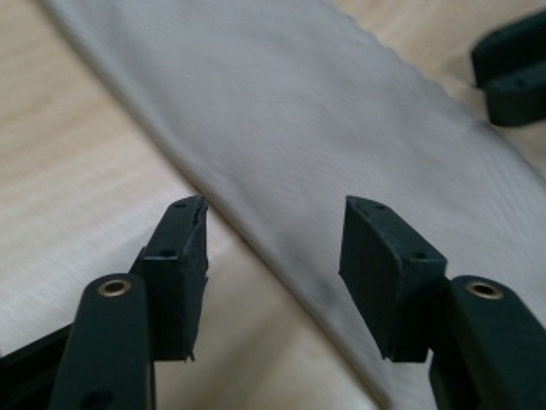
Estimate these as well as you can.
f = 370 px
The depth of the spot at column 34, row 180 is 12 centimeters.
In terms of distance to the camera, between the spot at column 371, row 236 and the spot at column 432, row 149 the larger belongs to the spot at column 432, row 149.
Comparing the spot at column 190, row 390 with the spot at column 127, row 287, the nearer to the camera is the spot at column 127, row 287.
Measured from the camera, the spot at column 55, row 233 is 11 centimeters away.
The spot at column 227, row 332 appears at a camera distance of 11 centimeters.
